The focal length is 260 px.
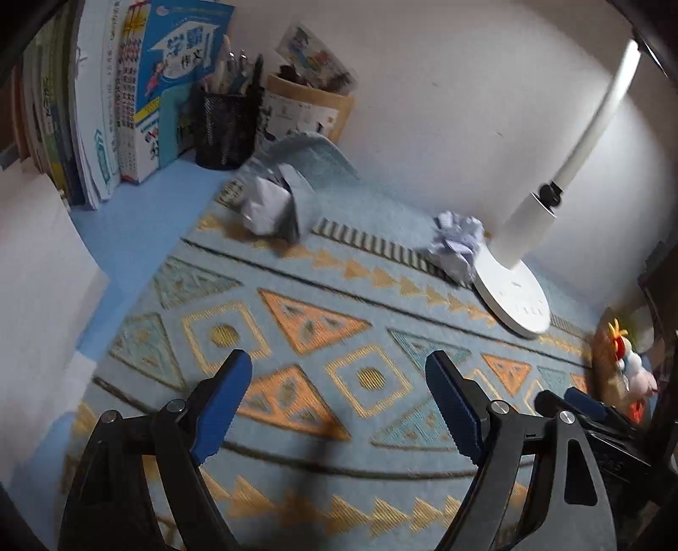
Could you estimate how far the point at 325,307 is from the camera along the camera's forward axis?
0.20m

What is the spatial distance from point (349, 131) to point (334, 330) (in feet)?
0.81

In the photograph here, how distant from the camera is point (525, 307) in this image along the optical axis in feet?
0.84

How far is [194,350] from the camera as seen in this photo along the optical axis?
142 mm

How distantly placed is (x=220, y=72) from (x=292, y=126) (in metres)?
0.10

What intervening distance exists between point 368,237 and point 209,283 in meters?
0.16

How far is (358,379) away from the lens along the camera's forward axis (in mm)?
165

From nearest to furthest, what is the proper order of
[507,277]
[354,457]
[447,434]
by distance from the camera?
[354,457] → [447,434] → [507,277]

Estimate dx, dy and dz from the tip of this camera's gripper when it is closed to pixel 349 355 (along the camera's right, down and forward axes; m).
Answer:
(0.010, 0.015, 0.045)

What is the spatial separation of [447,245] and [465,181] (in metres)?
0.13

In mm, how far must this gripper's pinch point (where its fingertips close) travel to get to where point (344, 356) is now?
46

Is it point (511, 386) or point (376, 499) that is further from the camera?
point (511, 386)

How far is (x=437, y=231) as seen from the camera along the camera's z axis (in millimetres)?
320

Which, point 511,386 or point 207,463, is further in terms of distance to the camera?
point 511,386

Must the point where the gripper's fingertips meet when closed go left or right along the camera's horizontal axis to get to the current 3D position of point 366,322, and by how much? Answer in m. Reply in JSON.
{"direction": "right", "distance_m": 0.023}

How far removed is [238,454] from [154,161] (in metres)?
0.31

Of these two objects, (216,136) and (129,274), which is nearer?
(129,274)

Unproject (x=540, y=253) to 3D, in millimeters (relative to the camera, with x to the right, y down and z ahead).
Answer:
(359, -52, 353)

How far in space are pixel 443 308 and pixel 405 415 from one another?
115 millimetres

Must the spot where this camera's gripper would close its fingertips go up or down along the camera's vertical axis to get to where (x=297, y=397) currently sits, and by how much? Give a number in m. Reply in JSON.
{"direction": "down", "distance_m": 0.034}

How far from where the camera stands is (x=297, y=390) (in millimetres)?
149

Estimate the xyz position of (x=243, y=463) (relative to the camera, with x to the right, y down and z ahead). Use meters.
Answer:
(-0.050, 0.099, 0.111)

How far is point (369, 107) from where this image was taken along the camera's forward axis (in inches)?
10.27

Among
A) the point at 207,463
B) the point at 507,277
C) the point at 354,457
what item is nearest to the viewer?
the point at 207,463

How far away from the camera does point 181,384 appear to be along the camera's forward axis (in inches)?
4.97

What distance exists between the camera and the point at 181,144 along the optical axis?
0.858ft

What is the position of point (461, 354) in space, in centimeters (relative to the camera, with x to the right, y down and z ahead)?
(11.0, 6.3, 20.5)
